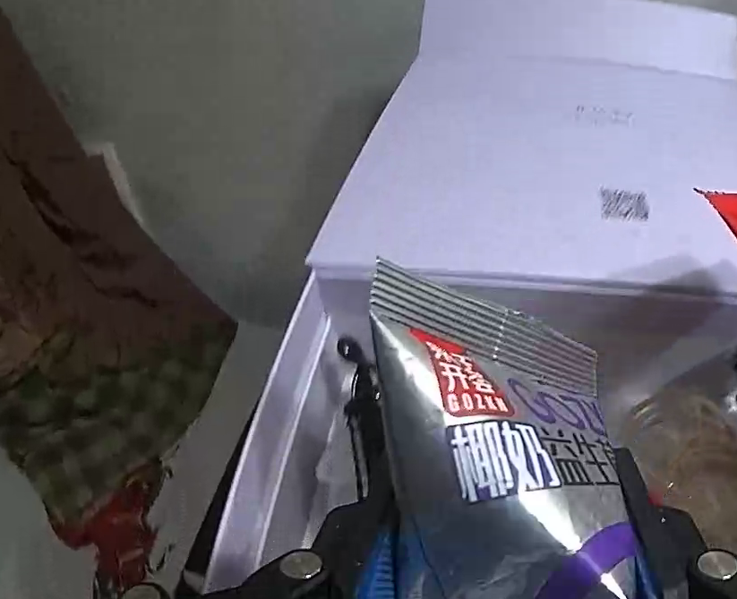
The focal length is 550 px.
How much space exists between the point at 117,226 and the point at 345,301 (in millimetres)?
537

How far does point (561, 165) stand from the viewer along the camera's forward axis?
0.22 m

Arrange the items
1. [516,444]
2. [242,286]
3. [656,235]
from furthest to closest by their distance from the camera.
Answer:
[242,286]
[656,235]
[516,444]

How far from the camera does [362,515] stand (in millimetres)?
93

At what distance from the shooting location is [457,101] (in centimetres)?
27.4

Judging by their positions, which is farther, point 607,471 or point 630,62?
point 630,62

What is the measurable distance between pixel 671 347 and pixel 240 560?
0.520 feet

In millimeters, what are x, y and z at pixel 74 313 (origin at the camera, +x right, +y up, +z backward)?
(-340, -13, -565)

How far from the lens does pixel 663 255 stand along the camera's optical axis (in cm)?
17.0

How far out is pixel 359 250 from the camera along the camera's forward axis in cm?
19.0

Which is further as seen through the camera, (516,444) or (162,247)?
(162,247)

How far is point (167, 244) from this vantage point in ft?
2.37

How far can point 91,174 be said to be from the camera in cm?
60.3

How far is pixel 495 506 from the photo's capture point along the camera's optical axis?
0.08 meters

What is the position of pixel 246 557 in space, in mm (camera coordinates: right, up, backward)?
(-36, -68, -135)

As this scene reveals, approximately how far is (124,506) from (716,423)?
1.737 feet

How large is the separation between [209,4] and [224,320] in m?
0.36

